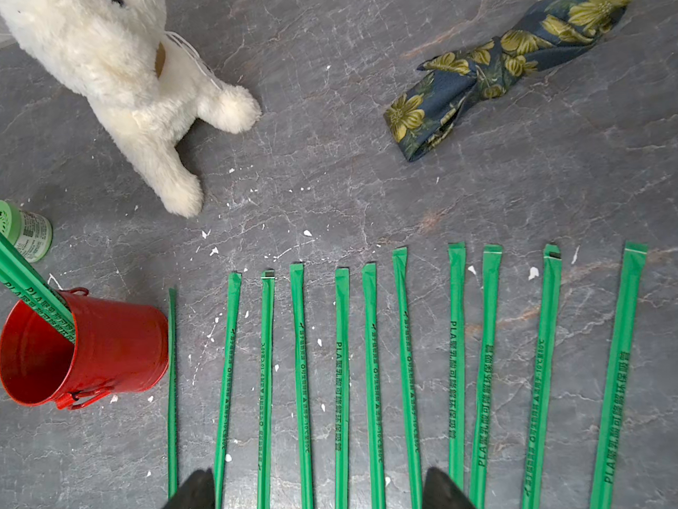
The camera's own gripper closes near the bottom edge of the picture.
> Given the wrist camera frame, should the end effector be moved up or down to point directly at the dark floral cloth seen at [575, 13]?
up
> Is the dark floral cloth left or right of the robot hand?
right
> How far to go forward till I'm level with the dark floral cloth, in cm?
27.5 centimeters
